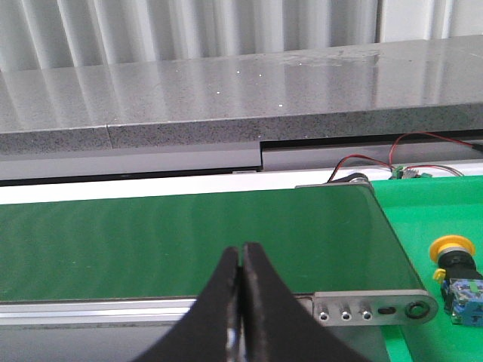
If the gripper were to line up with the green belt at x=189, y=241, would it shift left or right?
Left.
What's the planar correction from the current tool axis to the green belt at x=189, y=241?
4.8 cm left, then 10.2 cm down.
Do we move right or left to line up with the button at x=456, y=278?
Right.
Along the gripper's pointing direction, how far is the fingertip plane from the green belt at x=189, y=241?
Roughly 18.8 cm.
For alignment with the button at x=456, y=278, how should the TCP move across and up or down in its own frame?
17.9 cm right, then 12.4 cm down.
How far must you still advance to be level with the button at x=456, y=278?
Roughly 16.8 cm.
